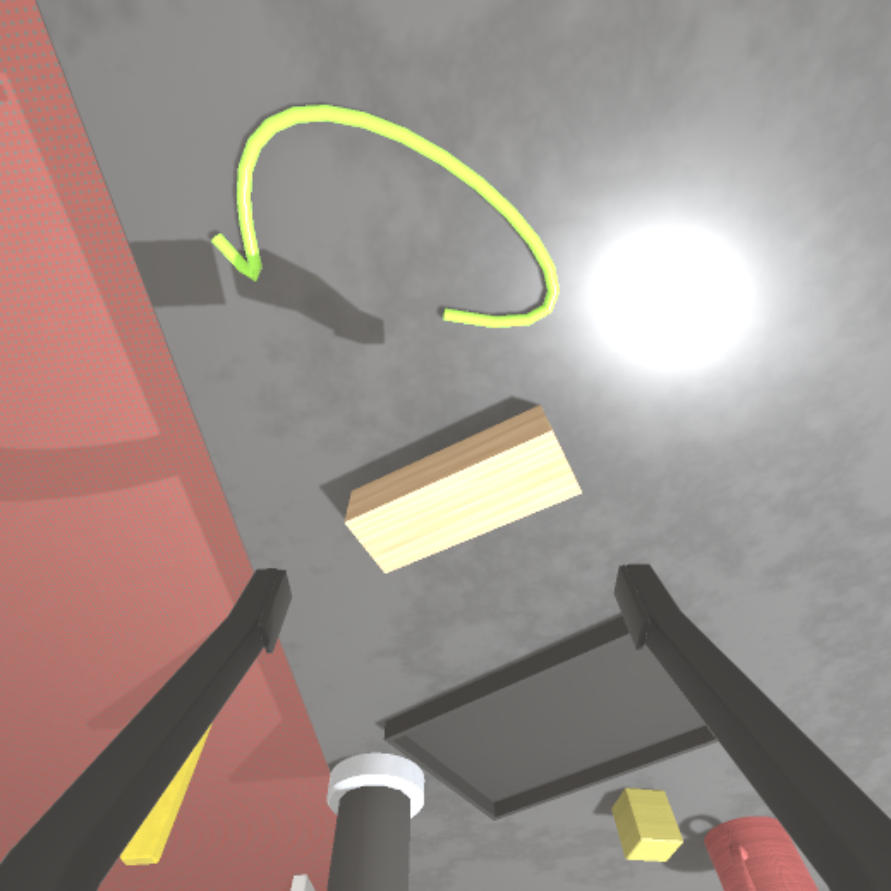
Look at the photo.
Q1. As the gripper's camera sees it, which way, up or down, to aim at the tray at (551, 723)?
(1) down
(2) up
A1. 1

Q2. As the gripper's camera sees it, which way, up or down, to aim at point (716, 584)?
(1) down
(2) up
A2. 1

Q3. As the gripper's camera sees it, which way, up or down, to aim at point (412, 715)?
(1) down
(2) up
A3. 1

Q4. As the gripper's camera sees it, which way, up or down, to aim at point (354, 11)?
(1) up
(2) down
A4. 1

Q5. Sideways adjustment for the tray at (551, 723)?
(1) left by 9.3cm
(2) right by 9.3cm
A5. 2

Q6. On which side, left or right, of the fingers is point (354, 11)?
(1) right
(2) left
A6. 2

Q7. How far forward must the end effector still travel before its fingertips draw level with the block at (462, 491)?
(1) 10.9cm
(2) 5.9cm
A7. 1

